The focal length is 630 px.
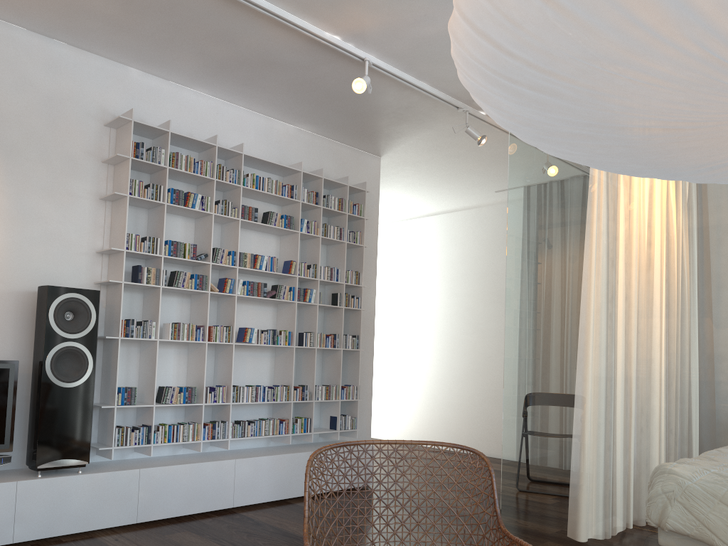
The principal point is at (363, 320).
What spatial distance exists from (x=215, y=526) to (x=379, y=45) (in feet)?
9.60

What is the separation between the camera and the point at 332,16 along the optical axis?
3298 millimetres

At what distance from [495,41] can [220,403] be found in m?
3.43

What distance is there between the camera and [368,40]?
3.53m

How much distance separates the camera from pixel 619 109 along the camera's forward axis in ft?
3.65

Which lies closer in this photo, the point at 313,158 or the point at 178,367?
the point at 178,367

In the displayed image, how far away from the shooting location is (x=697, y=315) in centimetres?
233

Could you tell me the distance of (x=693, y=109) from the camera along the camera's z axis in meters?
1.07

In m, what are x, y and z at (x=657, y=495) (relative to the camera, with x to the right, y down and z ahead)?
(1.12, 0.67, 2.39)

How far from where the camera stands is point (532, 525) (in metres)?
2.75

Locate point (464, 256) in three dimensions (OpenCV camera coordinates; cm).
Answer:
(115, -73, 719)

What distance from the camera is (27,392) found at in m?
3.52

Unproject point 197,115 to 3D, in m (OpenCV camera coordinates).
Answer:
(-1.14, -1.40, 4.30)

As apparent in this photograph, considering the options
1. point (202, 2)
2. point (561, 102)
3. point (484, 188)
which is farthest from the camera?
point (484, 188)

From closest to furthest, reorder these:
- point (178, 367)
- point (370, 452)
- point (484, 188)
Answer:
1. point (178, 367)
2. point (370, 452)
3. point (484, 188)

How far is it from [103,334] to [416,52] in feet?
8.21

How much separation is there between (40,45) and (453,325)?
4.92 m

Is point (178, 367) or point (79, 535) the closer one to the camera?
point (79, 535)

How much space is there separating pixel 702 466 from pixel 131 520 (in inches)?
115

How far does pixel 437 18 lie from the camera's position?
3282mm

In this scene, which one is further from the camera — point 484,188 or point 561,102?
point 484,188

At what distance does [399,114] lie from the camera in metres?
4.57

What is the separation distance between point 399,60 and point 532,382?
2131mm
